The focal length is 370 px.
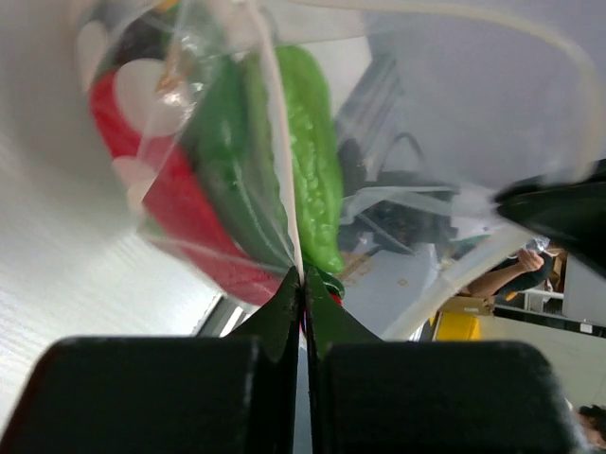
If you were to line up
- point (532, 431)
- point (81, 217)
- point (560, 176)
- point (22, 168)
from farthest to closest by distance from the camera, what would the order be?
point (81, 217) → point (22, 168) → point (560, 176) → point (532, 431)

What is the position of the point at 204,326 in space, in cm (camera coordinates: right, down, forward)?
(-9.0, 9.4, 33.3)

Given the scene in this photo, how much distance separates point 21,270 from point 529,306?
172.13 inches

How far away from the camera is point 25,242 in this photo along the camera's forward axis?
0.211 m

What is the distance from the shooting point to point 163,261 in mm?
291

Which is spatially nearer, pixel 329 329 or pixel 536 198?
pixel 329 329

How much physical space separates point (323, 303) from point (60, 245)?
19.8 centimetres

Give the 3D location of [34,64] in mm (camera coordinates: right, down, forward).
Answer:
(-150, -87, 206)

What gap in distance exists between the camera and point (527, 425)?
0.099 feet

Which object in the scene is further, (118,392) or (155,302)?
(155,302)

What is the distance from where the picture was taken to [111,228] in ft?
0.830

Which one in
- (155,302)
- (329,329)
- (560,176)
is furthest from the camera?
(155,302)

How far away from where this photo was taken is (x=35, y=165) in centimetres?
21.2

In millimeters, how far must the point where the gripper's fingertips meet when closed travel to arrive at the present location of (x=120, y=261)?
171

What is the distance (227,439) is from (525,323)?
4.564 metres

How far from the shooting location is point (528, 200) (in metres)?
0.138

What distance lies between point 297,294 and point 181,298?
8.76 inches

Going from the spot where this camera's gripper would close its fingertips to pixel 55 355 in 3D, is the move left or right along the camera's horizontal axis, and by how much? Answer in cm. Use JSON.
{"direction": "left", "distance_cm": 2.2}

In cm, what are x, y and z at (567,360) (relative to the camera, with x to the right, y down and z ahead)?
(257.4, 135.7, 355.0)

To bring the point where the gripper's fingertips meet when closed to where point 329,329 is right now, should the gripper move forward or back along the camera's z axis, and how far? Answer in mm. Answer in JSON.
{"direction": "back", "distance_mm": 64}

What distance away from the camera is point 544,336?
12.155ft

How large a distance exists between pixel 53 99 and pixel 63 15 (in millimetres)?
49

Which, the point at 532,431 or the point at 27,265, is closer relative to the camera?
the point at 532,431

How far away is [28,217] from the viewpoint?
8.33 inches

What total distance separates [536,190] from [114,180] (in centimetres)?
24.4

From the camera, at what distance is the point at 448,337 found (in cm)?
368.0

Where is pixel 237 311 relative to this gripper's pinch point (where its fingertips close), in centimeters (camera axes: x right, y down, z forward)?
(-6.4, 7.0, 21.6)
